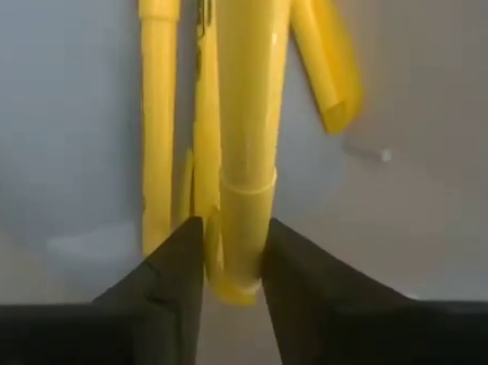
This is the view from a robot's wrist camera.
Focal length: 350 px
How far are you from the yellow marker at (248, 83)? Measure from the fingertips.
5.7 cm.
